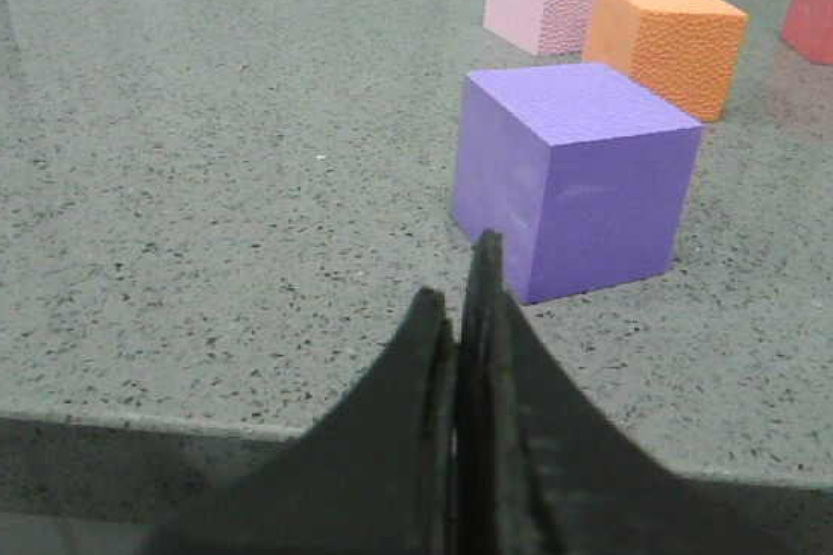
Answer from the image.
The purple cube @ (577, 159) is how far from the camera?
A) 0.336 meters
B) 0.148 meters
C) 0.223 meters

C

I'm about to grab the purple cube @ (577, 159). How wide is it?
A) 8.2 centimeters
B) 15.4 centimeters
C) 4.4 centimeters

A

